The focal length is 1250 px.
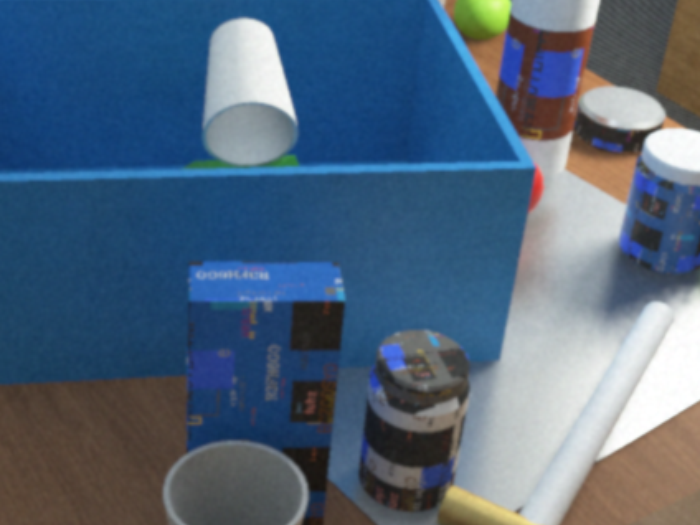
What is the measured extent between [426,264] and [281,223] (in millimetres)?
113

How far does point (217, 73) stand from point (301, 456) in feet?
1.05

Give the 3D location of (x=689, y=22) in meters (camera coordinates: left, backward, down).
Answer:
(-0.737, -2.741, -0.522)

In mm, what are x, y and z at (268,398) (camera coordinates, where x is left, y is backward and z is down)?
(48, -735, 80)

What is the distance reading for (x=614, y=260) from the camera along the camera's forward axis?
1082 millimetres

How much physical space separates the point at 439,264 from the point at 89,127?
38.3 centimetres

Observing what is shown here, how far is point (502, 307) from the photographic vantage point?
3.044ft

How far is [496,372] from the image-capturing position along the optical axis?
94.5cm

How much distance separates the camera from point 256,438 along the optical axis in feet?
2.47

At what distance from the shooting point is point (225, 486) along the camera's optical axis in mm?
753

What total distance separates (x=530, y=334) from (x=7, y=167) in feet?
1.60

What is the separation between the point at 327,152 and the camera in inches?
45.89

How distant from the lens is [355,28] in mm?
1097

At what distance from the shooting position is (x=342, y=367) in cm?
93.4

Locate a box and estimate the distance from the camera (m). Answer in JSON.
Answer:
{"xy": [266, 362], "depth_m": 0.719}

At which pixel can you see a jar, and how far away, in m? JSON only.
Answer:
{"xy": [676, 202], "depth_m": 1.025}
